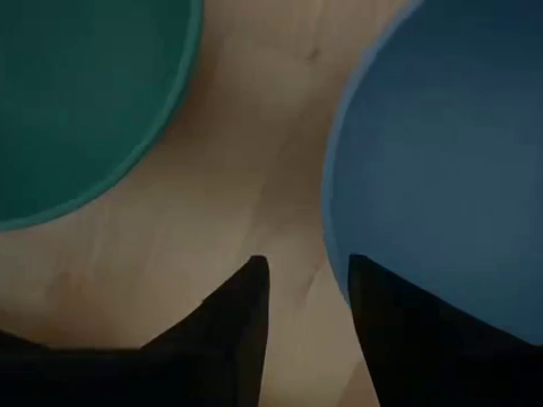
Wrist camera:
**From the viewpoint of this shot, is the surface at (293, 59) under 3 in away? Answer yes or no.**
no

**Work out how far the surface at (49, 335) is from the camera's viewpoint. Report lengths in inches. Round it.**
8 in

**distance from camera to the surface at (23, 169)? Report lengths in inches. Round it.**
6 in

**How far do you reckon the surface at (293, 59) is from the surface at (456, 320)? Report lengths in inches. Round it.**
6 in

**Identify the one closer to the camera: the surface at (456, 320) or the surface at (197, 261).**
the surface at (456, 320)

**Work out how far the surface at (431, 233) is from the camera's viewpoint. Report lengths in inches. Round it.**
7 in

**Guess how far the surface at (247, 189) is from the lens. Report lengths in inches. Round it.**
7 in

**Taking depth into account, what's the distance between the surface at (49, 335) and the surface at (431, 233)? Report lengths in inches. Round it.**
8 in

